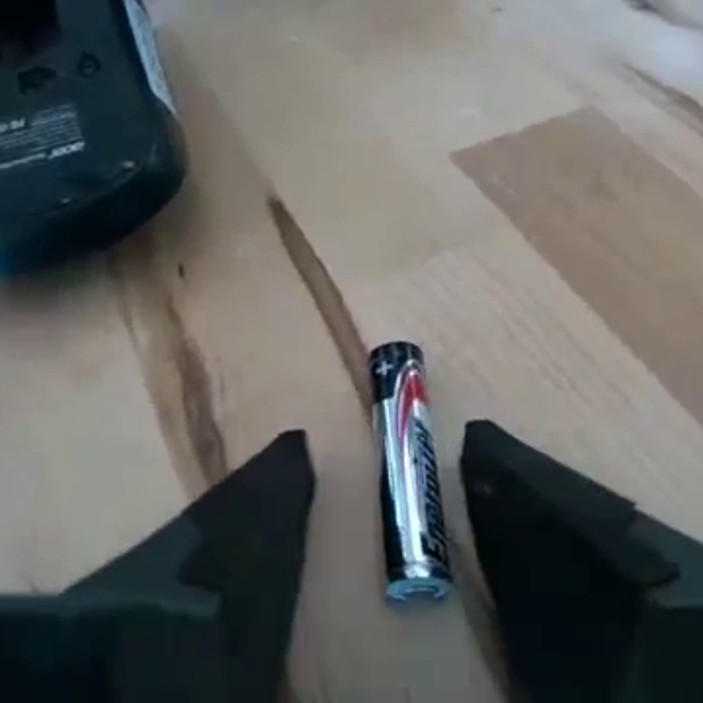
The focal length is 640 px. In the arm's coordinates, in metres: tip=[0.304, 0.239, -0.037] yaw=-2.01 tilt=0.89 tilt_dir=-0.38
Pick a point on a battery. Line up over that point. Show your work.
Battery: pixel (411, 471)
Spot straight below the gripper: (399, 462)
Offset right in the picture ≈ 0.002 m
Offset up in the picture ≈ -0.006 m
Picture right, in the arm's axes = (cos(yaw), sin(yaw)) = (cos(-2.01), sin(-2.01)) = (-0.425, -0.905)
Picture up, in the arm's axes = (-sin(yaw), cos(yaw)) = (0.905, -0.425)
Move = offset right * picture right + offset up * picture up = 0.002 * (-0.425, -0.905) + (-0.006) * (0.905, -0.425) = (-0.006, 0.001) m
New position = tip + move = (0.304, 0.239) + (-0.006, 0.001) = (0.298, 0.240) m
Length of the move = sqrt((-0.006)^2 + 0.001^2) = 0.006 m
Lined up before moving (within 0.02 m)? 0.006 < 0.02, so yes
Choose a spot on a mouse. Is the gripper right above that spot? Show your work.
Mouse: pixel (26, 118)
Spot straight below the gripper: (399, 462)
Offset right in the picture ≈ -0.076 m
Offset up in the picture ≈ 0.070 m
Picture right, in the arm's axes = (cos(yaw), sin(yaw)) = (cos(-2.01), sin(-2.01)) = (-0.425, -0.905)
Picture up, in the arm's axes = (-sin(yaw), cos(yaw)) = (0.905, -0.425)
Move = offset right * picture right + offset up * picture up = -0.076 * (-0.425, -0.905) + 0.070 * (0.905, -0.425) = (0.096, 0.039) m
New position = tip + move = (0.304, 0.239) + (0.096, 0.039) = (0.400, 0.278) m
Length of the move = sqrt(0.096^2 + 0.039^2) = 0.104 m
Lined up (within 0.02 m)? 0.104 >= 0.02, so no
